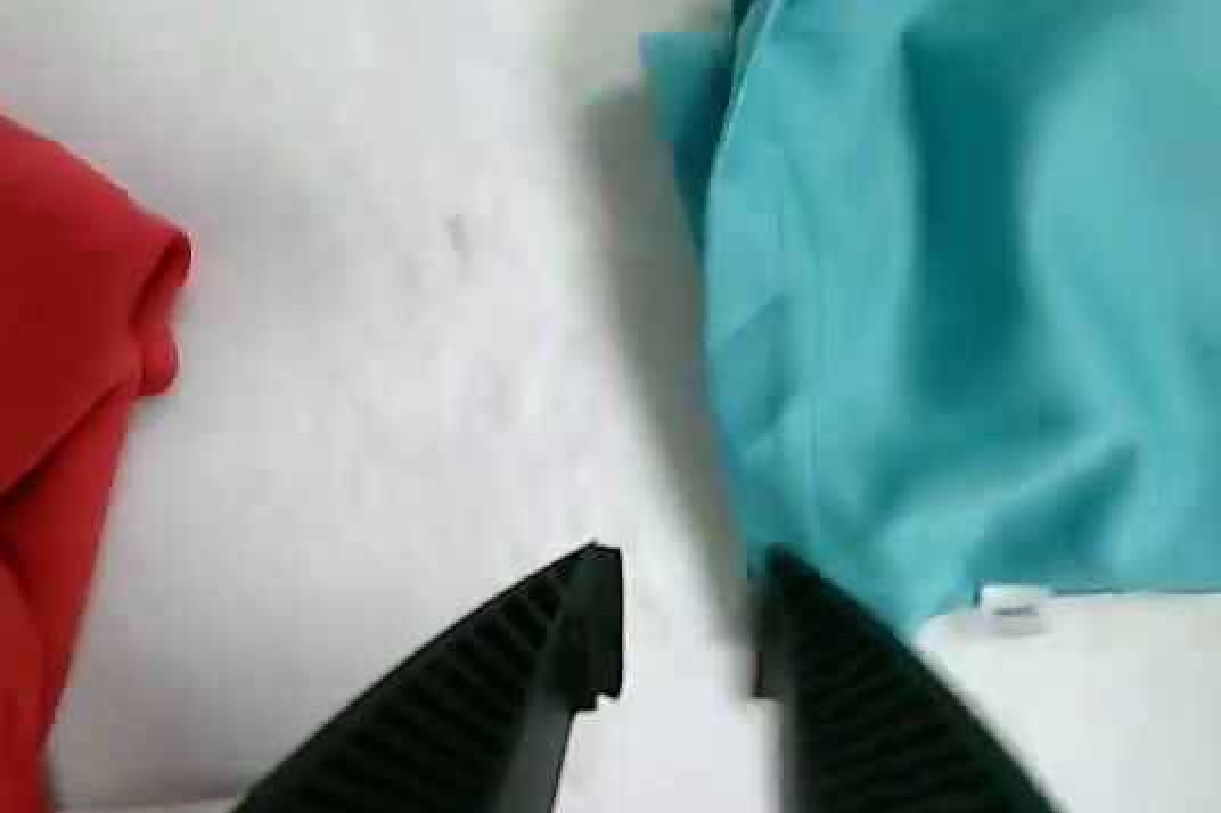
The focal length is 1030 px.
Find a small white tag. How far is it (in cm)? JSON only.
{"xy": [1010, 609], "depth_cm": 22.6}
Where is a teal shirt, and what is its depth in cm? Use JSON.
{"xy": [1042, 158], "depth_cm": 19.4}
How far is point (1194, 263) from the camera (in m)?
0.201
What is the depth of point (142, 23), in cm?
19.8
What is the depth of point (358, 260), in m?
0.210
